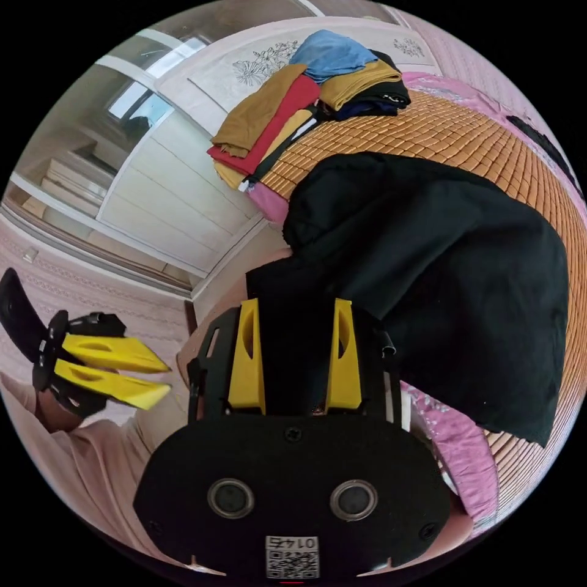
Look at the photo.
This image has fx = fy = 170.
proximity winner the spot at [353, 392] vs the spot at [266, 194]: spot at [353, 392]
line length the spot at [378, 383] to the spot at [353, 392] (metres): 0.013
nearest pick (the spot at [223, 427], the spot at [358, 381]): spot at [223, 427]
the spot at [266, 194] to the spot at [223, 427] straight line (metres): 0.474
